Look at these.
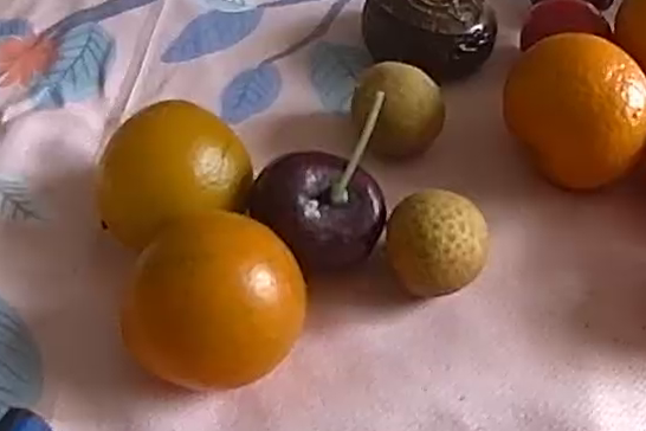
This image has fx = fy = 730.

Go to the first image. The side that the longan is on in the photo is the right.
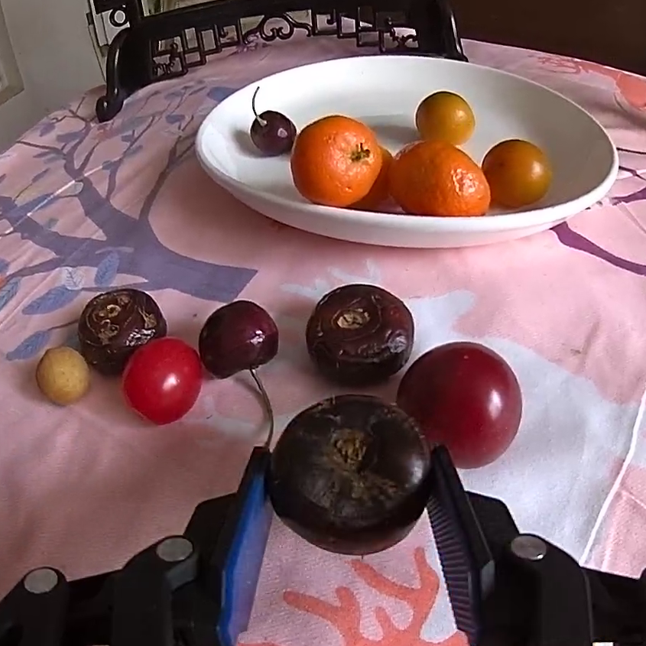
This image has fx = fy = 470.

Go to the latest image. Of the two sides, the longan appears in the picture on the left.
